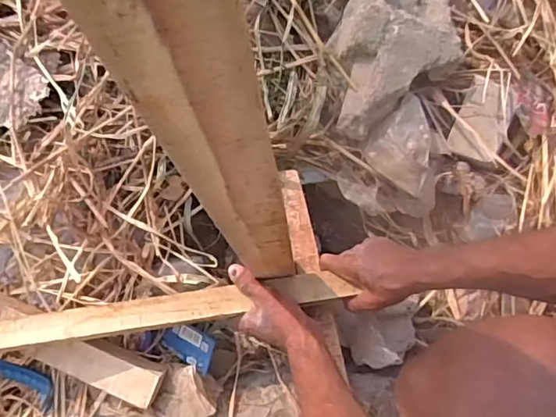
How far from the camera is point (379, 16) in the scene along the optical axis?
701 mm

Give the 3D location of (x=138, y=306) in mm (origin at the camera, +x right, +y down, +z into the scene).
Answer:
(-181, 127, 634)

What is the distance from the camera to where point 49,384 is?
0.70m

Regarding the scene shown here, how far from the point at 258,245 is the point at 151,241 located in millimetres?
267

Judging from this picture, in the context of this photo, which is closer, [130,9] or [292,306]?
[130,9]

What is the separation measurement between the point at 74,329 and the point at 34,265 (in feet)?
0.45

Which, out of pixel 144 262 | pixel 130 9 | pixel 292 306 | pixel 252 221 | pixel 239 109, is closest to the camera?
pixel 130 9

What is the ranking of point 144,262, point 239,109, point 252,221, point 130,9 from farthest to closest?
point 144,262 > point 252,221 > point 239,109 > point 130,9

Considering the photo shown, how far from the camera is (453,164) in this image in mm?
757

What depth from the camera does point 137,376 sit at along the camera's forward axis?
666mm

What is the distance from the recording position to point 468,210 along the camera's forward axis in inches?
29.72

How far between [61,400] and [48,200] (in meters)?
0.29

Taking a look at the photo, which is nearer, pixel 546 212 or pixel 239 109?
pixel 239 109

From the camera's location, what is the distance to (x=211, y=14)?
170 millimetres

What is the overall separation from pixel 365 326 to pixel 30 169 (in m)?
0.52

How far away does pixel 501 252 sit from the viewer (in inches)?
20.27

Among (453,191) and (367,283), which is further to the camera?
(453,191)

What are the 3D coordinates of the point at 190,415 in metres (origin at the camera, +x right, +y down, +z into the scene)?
(-0.122, 0.286, 0.674)

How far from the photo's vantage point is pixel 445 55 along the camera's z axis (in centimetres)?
72.3

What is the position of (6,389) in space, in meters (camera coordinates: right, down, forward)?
(-0.394, 0.262, 0.707)

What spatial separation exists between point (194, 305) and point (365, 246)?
23.7cm

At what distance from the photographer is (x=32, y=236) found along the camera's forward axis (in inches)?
26.59

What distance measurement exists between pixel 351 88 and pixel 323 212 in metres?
0.25
